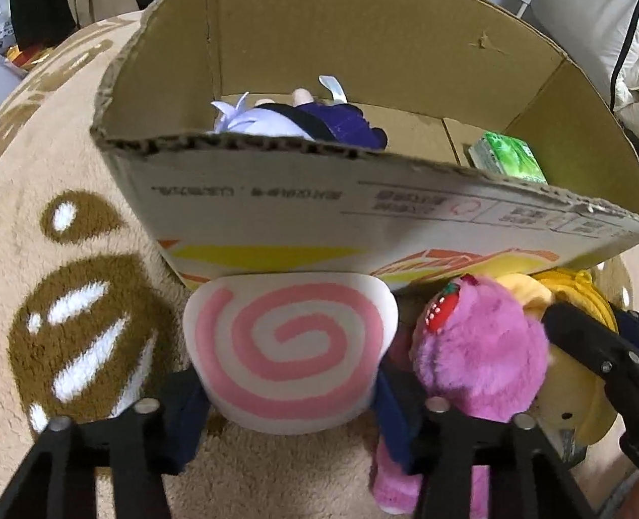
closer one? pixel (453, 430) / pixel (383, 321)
pixel (453, 430)
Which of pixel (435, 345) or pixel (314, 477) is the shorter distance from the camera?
pixel (435, 345)
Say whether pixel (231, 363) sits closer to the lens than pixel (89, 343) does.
yes
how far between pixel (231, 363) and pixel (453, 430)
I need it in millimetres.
67 millimeters
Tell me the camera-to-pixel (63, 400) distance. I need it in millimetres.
104 millimeters
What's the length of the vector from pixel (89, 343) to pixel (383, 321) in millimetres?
136 millimeters
